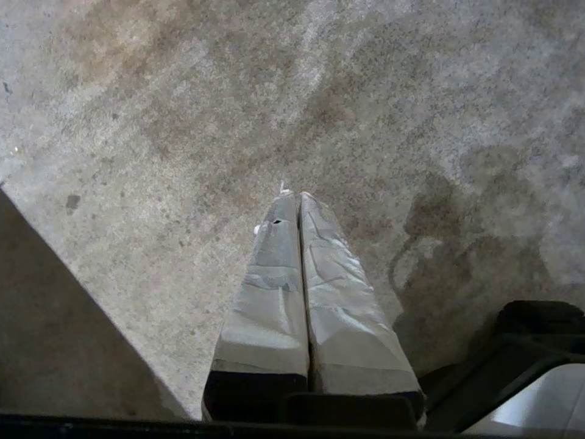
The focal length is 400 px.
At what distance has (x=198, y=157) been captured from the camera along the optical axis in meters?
0.558

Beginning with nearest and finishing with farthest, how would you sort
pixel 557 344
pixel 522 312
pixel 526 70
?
pixel 557 344 → pixel 522 312 → pixel 526 70

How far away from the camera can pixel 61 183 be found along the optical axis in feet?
1.804

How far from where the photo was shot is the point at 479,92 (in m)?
0.575

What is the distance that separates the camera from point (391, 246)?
57.4 cm

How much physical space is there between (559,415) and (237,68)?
52.3 cm

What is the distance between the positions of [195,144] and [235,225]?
130mm

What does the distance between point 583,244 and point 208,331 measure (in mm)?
545

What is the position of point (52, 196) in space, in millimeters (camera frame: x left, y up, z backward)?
(353, 34, -550)

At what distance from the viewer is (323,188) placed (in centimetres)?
56.7

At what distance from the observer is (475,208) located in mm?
579

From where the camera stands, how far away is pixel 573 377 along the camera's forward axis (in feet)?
1.085

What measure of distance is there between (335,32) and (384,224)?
28.0 cm

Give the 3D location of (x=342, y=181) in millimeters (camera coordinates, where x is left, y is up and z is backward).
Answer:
(-69, 54, -569)

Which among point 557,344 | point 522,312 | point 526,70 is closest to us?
point 557,344

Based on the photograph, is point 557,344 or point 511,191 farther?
point 511,191

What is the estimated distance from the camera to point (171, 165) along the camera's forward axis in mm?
557

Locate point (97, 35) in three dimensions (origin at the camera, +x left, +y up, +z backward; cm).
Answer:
(28.1, 26.6, -54.8)

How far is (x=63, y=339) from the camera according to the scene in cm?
55.4

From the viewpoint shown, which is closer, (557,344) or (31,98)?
(557,344)

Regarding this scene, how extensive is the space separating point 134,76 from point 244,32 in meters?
0.168

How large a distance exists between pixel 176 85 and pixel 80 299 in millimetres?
342

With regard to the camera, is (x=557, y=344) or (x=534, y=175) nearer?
(x=557, y=344)
